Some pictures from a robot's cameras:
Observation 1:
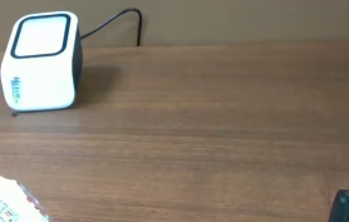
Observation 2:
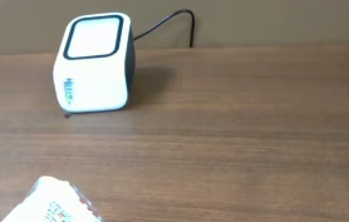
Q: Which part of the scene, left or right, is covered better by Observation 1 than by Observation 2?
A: right
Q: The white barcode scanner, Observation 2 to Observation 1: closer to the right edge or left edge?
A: left edge
